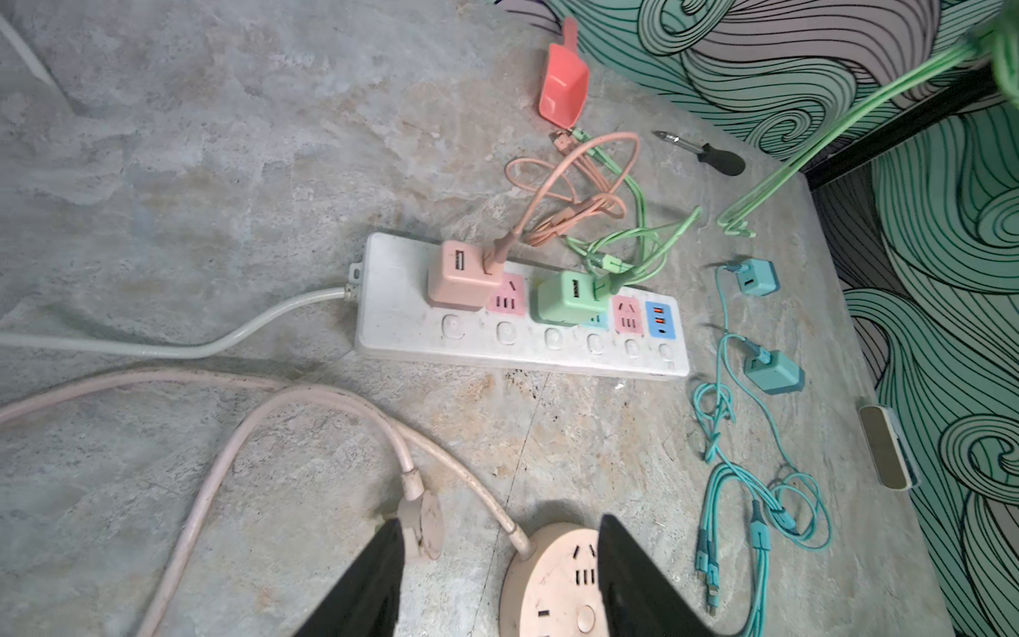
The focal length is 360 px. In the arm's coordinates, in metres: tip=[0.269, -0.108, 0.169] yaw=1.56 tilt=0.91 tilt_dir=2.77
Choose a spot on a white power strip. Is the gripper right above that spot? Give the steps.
White power strip: pixel (631, 343)
Spot straight below the gripper: (401, 501)
Offset right in the picture ≈ 0.190 m
Offset up in the picture ≈ 0.115 m
Picture right, in the arm's axes = (cos(yaw), sin(yaw)) = (cos(1.56), sin(1.56)) = (0.011, 1.000)
Picture up, in the arm's axes = (-sin(yaw), cos(yaw)) = (-1.000, 0.011)
Move = offset right × picture right + offset up × picture up = 0.190 × (0.011, 1.000) + 0.115 × (-1.000, 0.011) = (-0.113, 0.191) m
Goal = tip + move = (0.269, -0.108) + (-0.113, 0.191) = (0.156, 0.083) m
Length of the move = √((-0.113)² + 0.191²) = 0.222 m
Lined up (within 0.02 m)? 0.222 ≥ 0.02, so no
